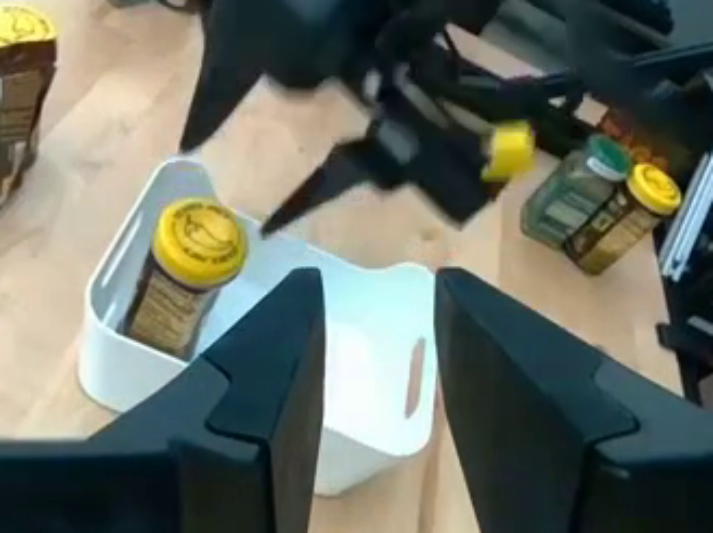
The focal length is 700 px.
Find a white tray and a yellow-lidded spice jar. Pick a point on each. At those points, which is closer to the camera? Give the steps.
White tray: at (380, 300), depth: about 47.8 cm
Yellow-lidded spice jar: at (198, 256), depth: about 34.6 cm
Compare the depths: 34.6 < 47.8
Closer to the camera: yellow-lidded spice jar
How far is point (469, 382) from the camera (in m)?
0.09
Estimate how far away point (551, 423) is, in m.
0.07
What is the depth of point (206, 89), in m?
0.32
